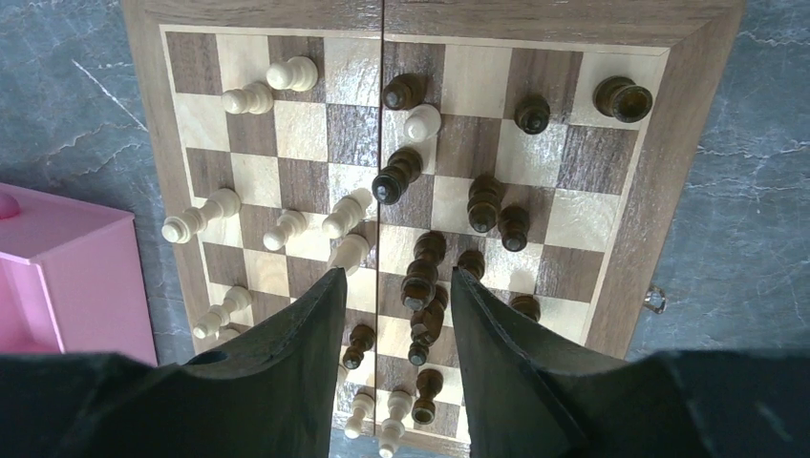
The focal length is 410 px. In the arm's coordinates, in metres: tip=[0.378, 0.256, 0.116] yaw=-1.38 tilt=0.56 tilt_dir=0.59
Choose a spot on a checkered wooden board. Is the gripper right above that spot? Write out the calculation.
Checkered wooden board: at (293, 156)
Spot straight below the gripper: (432, 212)
Error right in the picture ≈ -0.077 m
Error up in the picture ≈ 0.027 m
Picture right, in the arm's axes = (cos(yaw), sin(yaw)) = (cos(-1.38), sin(-1.38)) = (0.190, -0.982)
Picture up, in the arm's axes = (-sin(yaw), cos(yaw)) = (0.982, 0.190)
Move = error right · picture right + error up · picture up = -0.077 · (0.190, -0.982) + 0.027 · (0.982, 0.190) = (0.012, 0.081) m
Goal = tip + move = (0.378, 0.256) + (0.012, 0.081) = (0.390, 0.337) m
Length of the move = √(0.012² + 0.081²) = 0.082 m
Lined up (within 0.02 m)? 0.082 ≥ 0.02, so no
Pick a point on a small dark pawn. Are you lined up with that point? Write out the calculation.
Small dark pawn: at (361, 338)
Spot straight below the gripper: (432, 212)
Error right in the picture ≈ -0.042 m
Error up in the picture ≈ -0.082 m
Picture right, in the arm's axes = (cos(yaw), sin(yaw)) = (cos(-1.38), sin(-1.38)) = (0.190, -0.982)
Picture up, in the arm's axes = (-sin(yaw), cos(yaw)) = (0.982, 0.190)
Move = error right · picture right + error up · picture up = -0.042 · (0.190, -0.982) + (-0.082) · (0.982, 0.190) = (-0.089, 0.026) m
Goal = tip + move = (0.378, 0.256) + (-0.089, 0.026) = (0.289, 0.282) m
Length of the move = √((-0.089)² + 0.026²) = 0.093 m
Lined up (within 0.02 m)? 0.093 ≥ 0.02, so no
